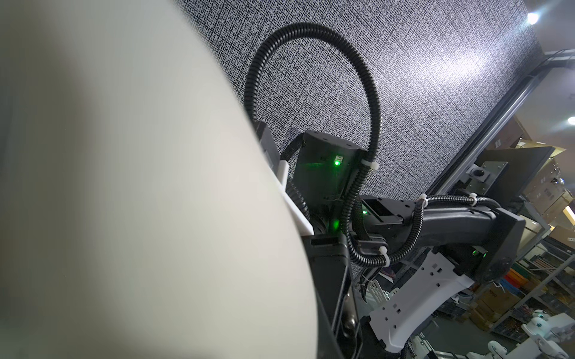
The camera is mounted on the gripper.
Prompt: Where along the depth axis is point column 480, row 269, counting from the camera? In centimetres, please. Leave out the unit.
Response: 31.3

Prompt: Where along the depth axis is point column 348, row 334, counting from the camera? In centimetres, please. Leave out the unit.
Response: 12.2

Prompt: Where along the depth axis is point column 491, row 258, counting from the camera? In centimetres, please. Leave out the unit.
Response: 30.2

Prompt: Where along the depth axis is point column 464, row 263, counting from the camera? In centimetres, please. Leave out the unit.
Response: 32.9

Prompt: Where along the depth axis is point column 263, row 83, counting from the camera? In centimetres, please. Leave out the unit.
Response: 45.5

Prompt: Where along the depth axis is point column 410, row 38, counting from the camera? In centimetres, please. Leave out the unit.
Response: 49.0

Prompt: camera to point column 496, row 165 distance pls
In centimetres, please. Leave out the unit.
Response: 69.5

